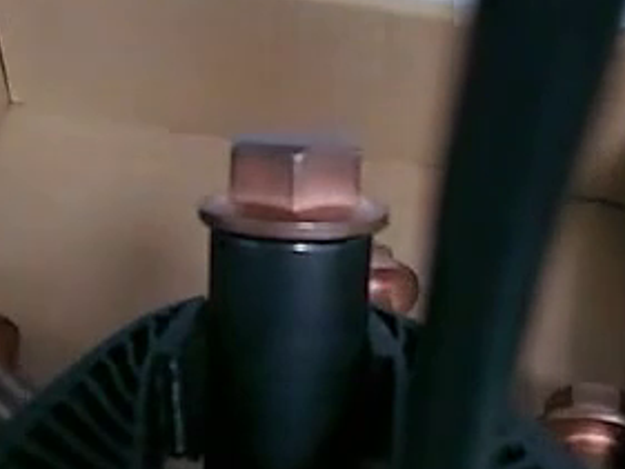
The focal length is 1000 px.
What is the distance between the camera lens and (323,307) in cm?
11.1

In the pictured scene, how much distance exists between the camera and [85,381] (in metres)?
0.110

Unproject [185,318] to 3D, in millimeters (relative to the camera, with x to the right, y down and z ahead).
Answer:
(-15, 10, 122)

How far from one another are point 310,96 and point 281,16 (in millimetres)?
21

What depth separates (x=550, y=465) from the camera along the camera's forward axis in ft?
0.320

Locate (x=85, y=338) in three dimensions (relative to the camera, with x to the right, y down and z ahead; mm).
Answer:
(-46, 21, 205)

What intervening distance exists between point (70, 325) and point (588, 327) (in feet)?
0.347

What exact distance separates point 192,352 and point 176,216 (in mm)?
113

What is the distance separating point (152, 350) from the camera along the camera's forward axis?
0.116m

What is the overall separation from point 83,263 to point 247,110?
5.3cm

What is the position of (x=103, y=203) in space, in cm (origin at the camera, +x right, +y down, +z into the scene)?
(-4.8, -0.7, 23.2)

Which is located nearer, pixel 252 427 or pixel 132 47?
pixel 252 427

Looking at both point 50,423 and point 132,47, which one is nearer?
point 50,423

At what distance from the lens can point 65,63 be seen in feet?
0.785

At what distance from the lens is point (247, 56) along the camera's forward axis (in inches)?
8.97

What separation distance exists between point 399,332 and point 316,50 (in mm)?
115

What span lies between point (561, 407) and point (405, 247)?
0.184ft

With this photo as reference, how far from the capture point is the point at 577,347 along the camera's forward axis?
0.201 metres

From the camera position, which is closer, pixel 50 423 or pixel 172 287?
pixel 50 423

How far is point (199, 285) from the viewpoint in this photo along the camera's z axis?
0.215 m

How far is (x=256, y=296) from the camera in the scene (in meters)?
0.111
